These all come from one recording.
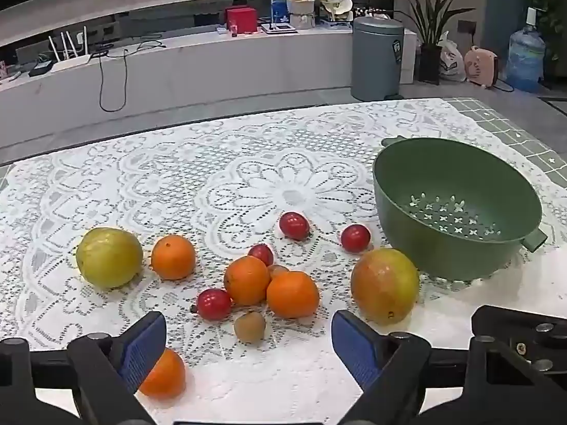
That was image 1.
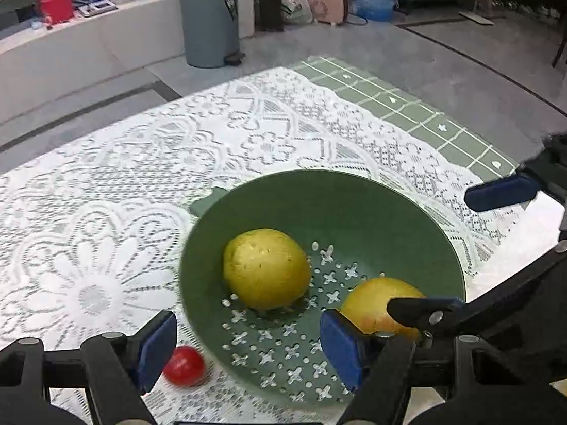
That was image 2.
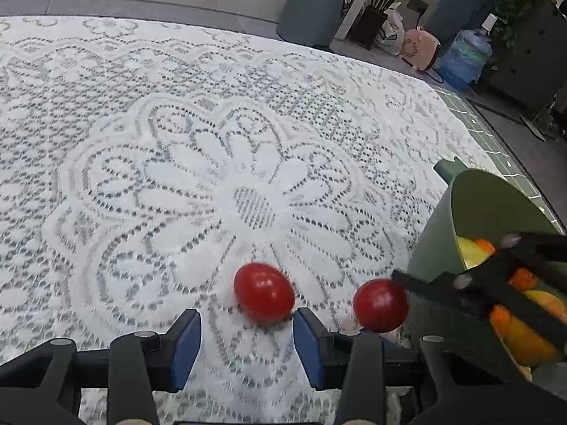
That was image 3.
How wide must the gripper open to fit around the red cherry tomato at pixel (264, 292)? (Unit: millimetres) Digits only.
31
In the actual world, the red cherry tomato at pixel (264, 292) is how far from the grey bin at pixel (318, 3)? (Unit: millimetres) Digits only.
1521
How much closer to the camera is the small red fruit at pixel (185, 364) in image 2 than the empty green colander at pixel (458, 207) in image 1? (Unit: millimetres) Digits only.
186
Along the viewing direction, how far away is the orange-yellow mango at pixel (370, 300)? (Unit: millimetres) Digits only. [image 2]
258
